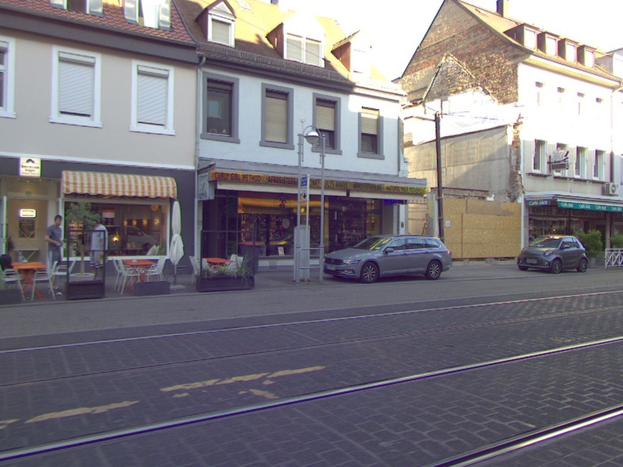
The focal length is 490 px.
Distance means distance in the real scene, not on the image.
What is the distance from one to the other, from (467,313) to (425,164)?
23845 mm

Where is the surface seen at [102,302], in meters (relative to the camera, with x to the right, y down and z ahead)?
(-4.17, 1.33, 9.56)

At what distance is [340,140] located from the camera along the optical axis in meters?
19.8

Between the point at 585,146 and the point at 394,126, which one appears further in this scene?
the point at 585,146

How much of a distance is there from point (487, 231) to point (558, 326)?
18147 mm

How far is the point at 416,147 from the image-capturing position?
31761mm

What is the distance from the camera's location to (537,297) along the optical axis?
34.5 feet

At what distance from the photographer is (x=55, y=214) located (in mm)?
12160

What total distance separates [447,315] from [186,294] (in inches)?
219

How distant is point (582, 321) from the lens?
786cm

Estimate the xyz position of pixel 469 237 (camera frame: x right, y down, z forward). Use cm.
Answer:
(767, 18, 2408)

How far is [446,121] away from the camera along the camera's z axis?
29.7 m

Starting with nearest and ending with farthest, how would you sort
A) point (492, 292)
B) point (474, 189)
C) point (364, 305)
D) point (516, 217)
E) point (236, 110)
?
point (364, 305), point (492, 292), point (236, 110), point (474, 189), point (516, 217)

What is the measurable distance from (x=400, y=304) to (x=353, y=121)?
12325 millimetres

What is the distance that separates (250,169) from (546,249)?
1307 centimetres

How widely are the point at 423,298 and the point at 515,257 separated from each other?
13228 mm

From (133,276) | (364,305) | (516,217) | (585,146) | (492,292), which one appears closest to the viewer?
(364,305)

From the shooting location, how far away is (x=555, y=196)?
2506 cm

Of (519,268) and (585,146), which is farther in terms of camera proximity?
(585,146)

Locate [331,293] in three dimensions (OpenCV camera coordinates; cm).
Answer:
(45, 136, 1155)

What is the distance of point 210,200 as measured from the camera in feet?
63.2

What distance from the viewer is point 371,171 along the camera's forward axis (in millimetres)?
18443
